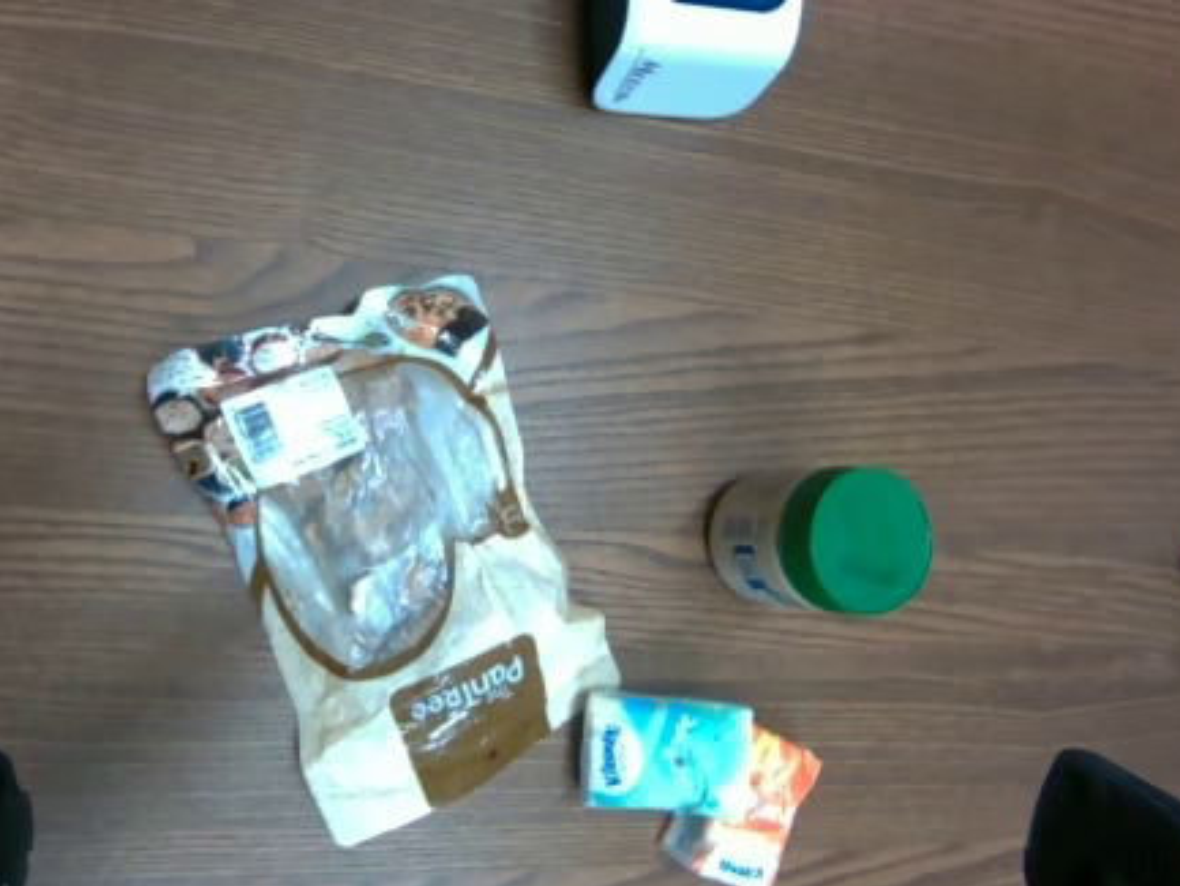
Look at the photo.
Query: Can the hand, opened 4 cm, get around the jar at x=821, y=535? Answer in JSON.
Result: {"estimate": false}
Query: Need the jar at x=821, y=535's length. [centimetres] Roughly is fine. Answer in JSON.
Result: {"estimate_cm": 10}
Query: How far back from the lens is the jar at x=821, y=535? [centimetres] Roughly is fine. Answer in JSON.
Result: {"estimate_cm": 38}
